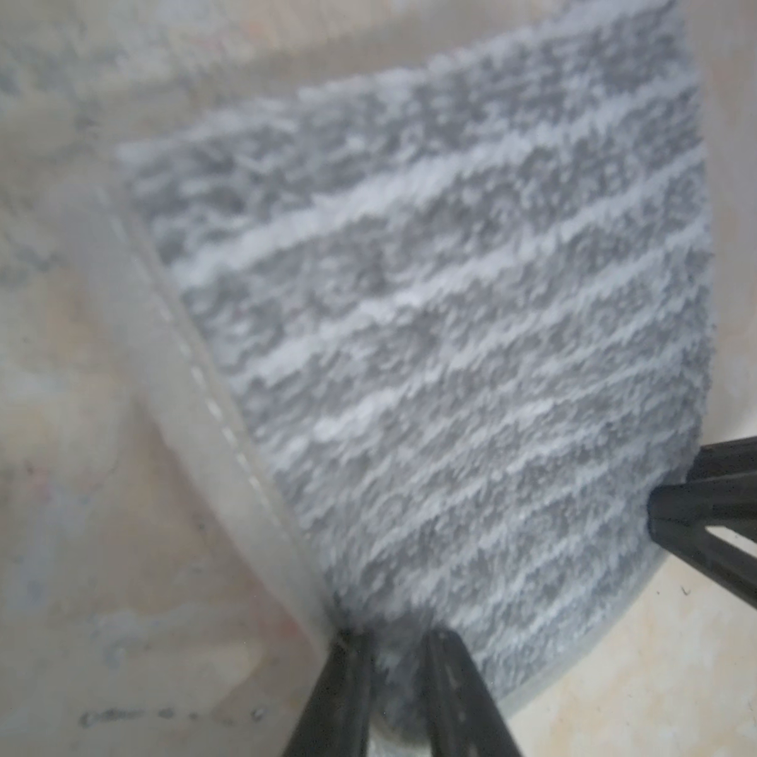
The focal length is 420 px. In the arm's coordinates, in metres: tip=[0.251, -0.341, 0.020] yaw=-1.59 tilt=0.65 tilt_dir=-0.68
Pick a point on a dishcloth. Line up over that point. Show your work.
Dishcloth: pixel (434, 340)
Going straight down, the gripper lands at: (377, 628)
Gap right in the picture ≈ -0.002 m
Gap up in the picture ≈ 0.057 m
Picture right, in the arm's axes = (cos(yaw), sin(yaw)) = (cos(-1.59), sin(-1.59)) = (-0.019, -1.000)
Picture up, in the arm's axes = (-sin(yaw), cos(yaw)) = (1.000, -0.019)
Move = gap right × picture right + gap up × picture up = -0.002 × (-0.019, -1.000) + 0.057 × (1.000, -0.019) = (0.057, 0.001) m
Goal = tip + move = (0.251, -0.341) + (0.057, 0.001) = (0.308, -0.340) m
Length of the move = √(0.057² + 0.001²) = 0.057 m
Lined up before moving (within 0.02 m)? 0.057 ≥ 0.02, so no
